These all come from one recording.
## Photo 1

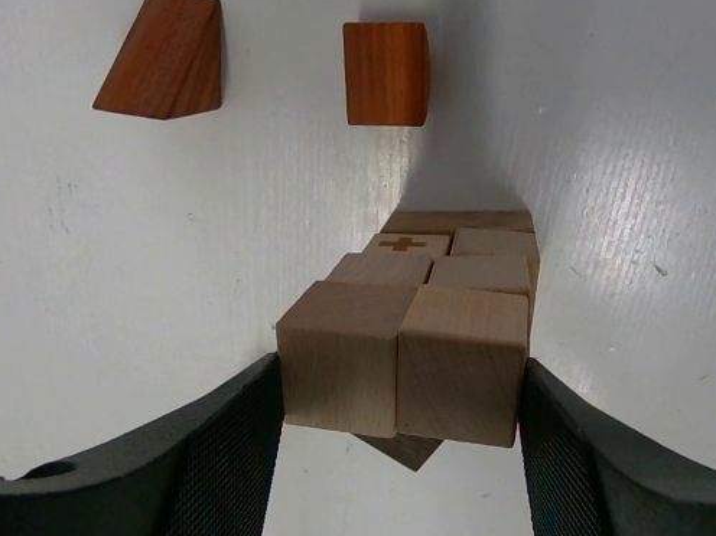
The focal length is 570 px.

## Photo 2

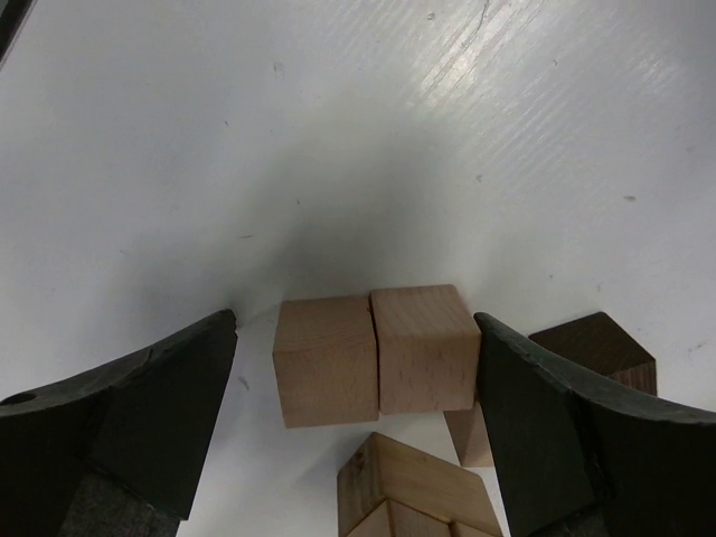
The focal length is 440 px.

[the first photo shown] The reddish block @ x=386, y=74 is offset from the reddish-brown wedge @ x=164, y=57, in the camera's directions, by 8.4 cm right, 0.8 cm down and 0.3 cm back.
